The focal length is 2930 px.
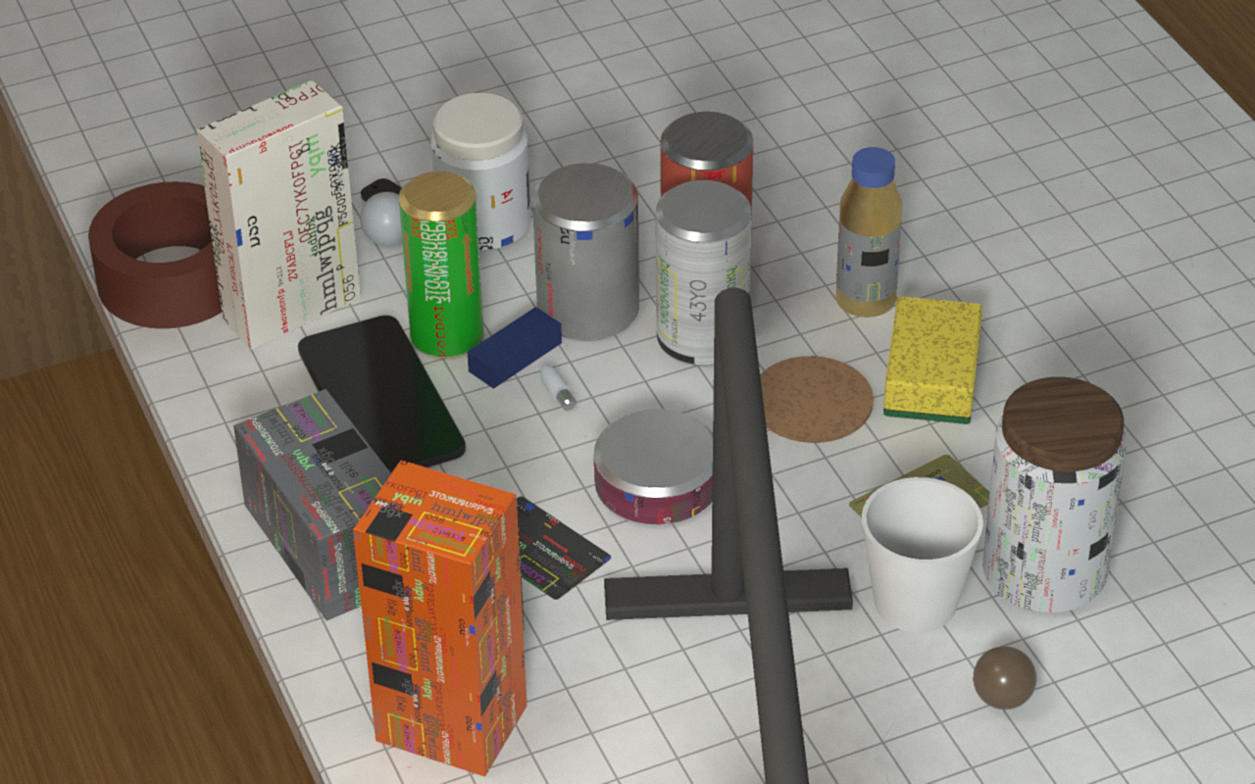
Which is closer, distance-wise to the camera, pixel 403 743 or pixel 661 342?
pixel 403 743

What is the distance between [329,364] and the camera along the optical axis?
207.1cm

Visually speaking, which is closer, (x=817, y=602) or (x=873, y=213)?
(x=817, y=602)

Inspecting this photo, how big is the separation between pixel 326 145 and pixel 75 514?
40.30 inches

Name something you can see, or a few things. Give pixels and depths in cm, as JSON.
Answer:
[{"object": "cup", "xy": [920, 550], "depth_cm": 191.1}, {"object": "ball", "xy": [381, 219], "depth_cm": 215.1}]

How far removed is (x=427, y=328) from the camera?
81.29 inches

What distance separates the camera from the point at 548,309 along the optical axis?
2088 mm

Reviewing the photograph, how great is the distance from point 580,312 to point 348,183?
187 mm

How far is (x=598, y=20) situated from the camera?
238.8 cm

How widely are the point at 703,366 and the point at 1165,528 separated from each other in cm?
34.7

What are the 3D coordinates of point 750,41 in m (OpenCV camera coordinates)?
(0.099, -0.283, 2.363)

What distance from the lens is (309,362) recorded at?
6.799 feet

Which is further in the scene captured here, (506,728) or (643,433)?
(643,433)

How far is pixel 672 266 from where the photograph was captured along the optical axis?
6.626 feet

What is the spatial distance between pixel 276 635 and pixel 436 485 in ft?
0.752

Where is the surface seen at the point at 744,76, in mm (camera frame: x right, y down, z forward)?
(93, -251, 2328)

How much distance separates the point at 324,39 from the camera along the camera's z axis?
2.372 metres

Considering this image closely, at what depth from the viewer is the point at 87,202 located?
2221 mm
